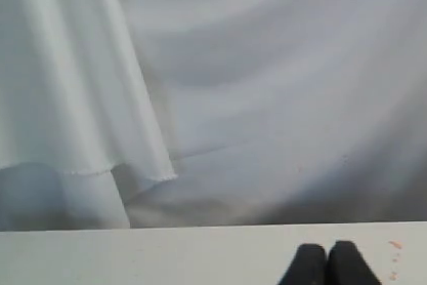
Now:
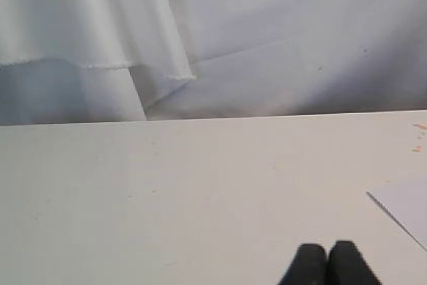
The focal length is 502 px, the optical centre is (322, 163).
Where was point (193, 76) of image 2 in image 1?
[174, 175]
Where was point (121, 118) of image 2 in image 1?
[102, 216]
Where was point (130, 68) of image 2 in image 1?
[112, 170]
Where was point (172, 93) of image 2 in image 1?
[154, 187]
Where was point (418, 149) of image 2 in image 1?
[392, 276]
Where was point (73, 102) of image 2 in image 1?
[54, 199]
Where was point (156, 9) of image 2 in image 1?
[139, 118]
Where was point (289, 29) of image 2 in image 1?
[270, 133]
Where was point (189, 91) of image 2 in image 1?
[171, 187]
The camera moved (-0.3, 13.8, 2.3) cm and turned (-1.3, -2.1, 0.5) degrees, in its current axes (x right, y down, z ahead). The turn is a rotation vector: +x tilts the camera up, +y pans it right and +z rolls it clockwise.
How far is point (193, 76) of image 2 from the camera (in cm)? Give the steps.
Same point in image 1: (174, 175)
Lens distortion: small
With the camera's turn undone = (174, 175) rotated by (1.3, 2.1, -0.5) degrees = (194, 165)
Disparity in y = 165 − 76 = 89 px
Pixels from centre = 165 − 163 = 2 px
Depth = (focal length × move down − pixels from centre × move ahead) ÷ disparity = (502 × 13.8 − 2 × 2.3) ÷ 89 = (6927.6 − 4.6) ÷ 89 = 6923 ÷ 89 = 77.8 cm
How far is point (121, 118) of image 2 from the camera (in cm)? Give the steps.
Same point in image 1: (102, 216)
Lens distortion: small
With the camera's turn undone = (102, 216) rotated by (1.3, 2.1, -0.5) degrees = (124, 206)
Disparity in y = 206 − 118 = 88 px
Pixels from centre = 206 − 163 = 43 px
Depth = (focal length × move down − pixels from centre × move ahead) ÷ disparity = (502 × 13.8 − 43 × 2.3) ÷ 88 = (6927.6 − 98.9) ÷ 88 = 6828.7 ÷ 88 = 77.6 cm
